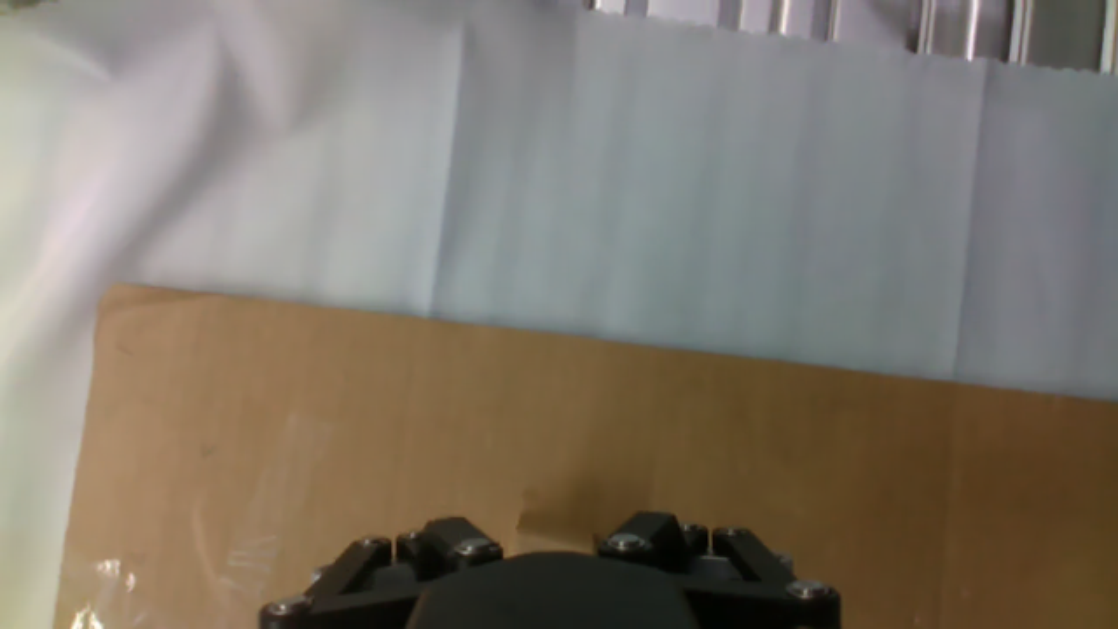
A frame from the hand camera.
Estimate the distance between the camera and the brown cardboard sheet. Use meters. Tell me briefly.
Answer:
Close to 0.318 metres.
